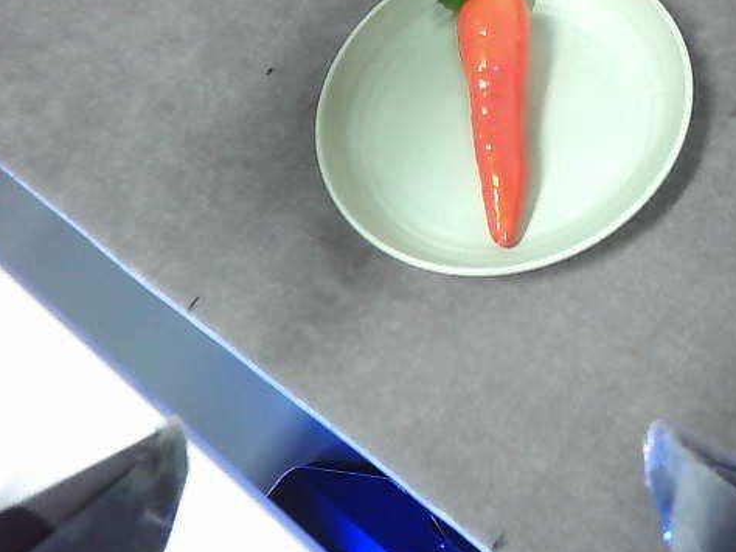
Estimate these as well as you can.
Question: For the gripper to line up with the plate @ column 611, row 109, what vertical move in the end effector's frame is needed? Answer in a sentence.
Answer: It's 0.035 m up.

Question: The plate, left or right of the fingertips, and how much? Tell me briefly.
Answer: Just about 0.103 m to the right.

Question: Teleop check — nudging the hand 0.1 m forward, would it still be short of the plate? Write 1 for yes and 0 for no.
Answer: 1

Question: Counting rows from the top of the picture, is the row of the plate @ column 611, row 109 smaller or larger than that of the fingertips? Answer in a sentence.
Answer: The row number is smaller for the plate @ column 611, row 109.

